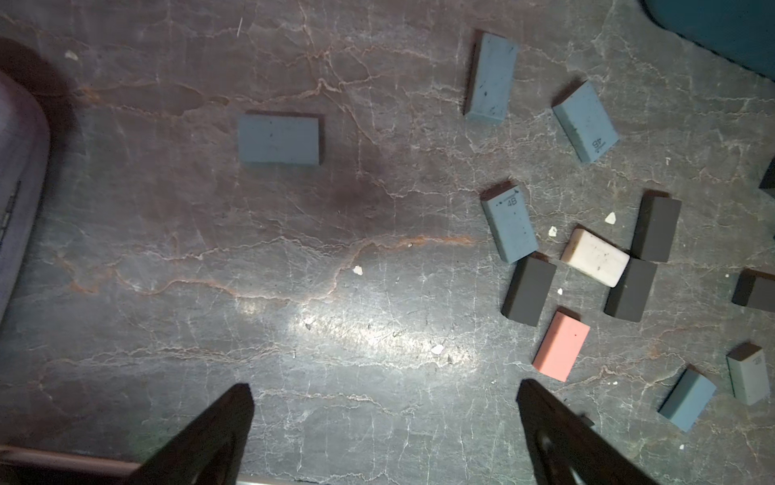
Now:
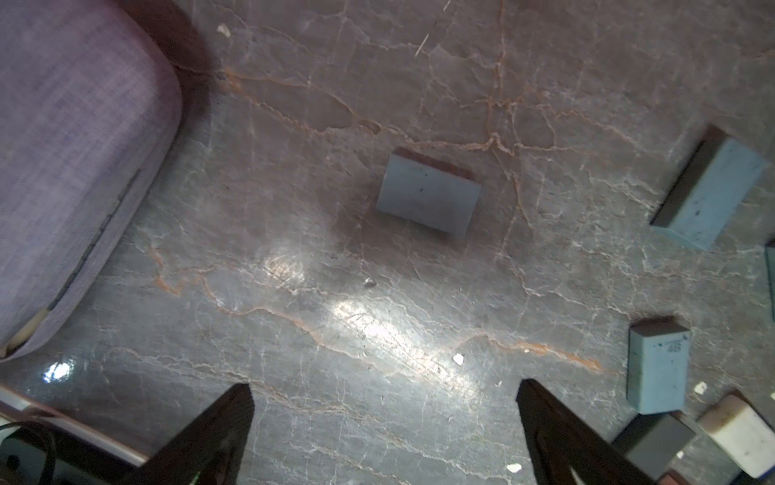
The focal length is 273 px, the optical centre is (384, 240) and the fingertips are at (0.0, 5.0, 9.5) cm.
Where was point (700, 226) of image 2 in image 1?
[492, 103]
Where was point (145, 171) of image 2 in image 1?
[28, 184]
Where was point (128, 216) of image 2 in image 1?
[24, 231]
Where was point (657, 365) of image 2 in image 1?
[505, 219]
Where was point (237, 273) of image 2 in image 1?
[144, 256]
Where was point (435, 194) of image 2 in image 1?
[283, 135]
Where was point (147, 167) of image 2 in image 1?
[28, 180]
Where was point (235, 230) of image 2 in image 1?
[131, 219]
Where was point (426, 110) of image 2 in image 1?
[260, 75]
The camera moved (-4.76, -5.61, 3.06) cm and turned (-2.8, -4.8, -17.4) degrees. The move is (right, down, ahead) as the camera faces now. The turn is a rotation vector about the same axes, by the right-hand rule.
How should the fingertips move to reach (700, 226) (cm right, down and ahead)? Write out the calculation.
Match in image 1: (492, 103)
Lens distortion: small
Corrected for the turn = (492, 103) rotated by (2.8, 4.8, 17.4) degrees = (563, 125)
Shift in x = 563 − 700 = -137 px
Pixels from centre = 563 − 384 = 179 px
Depth = (focal length × move right − pixels from centre × move ahead) ÷ shift = (273 × (-4.76) − 179 × 3.06) ÷ (-137) = (-1299.48 − 547.74) ÷ (-137) = -1847.22 ÷ (-137) = 13.5 cm
Right of the camera ≈ 15.8 cm
Down from the camera ≈ -0.6 cm
From the fingertips = (right, down, depth) − fingertips = (15.8, -0.6, 13.5) − (0.0, 5.0, 9.5) = (15.8, -5.6, 4.0) cm
Is that point where the fingertips would close? no
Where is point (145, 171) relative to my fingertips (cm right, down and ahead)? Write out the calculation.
Match in image 1: (28, 184)
Lens distortion: small
Corrected for the turn = (28, 184) rotated by (2.8, 4.8, 17.4) degrees = (109, 83)
Shift in y = 83 − 171 = -88 px
Pixels from centre = 83 − 240 = -157 px
Depth = (focal length × move down − pixels from centre × move ahead) ÷ shift = (273 × (-5.61) − (-157) × 3.06) ÷ (-88) = (-1531.53 − (-480.42)) ÷ (-88) = -1051.11 ÷ (-88) = 11.9 cm
Right of the camera ≈ -10.4 cm
Down from the camera ≈ -2.8 cm
From the fingertips = (right, down, depth) − fingertips = (-10.4, -2.8, 11.9) − (0.0, 5.0, 9.5) = (-10.4, -7.8, 2.4) cm
Is that point where the fingertips would close? no
